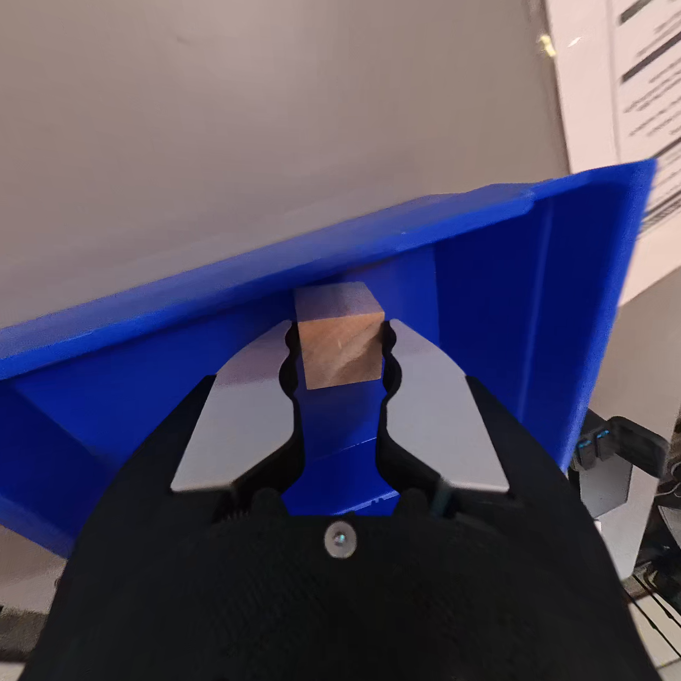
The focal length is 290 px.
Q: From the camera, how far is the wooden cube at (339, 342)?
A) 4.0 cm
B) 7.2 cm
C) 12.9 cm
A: C
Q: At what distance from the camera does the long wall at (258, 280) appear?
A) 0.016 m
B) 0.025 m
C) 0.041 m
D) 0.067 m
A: D
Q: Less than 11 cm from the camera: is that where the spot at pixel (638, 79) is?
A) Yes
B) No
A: B
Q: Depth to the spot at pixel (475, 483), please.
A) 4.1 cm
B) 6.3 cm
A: B
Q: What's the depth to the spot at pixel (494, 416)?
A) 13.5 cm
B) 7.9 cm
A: B
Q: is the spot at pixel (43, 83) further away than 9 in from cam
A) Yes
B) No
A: B
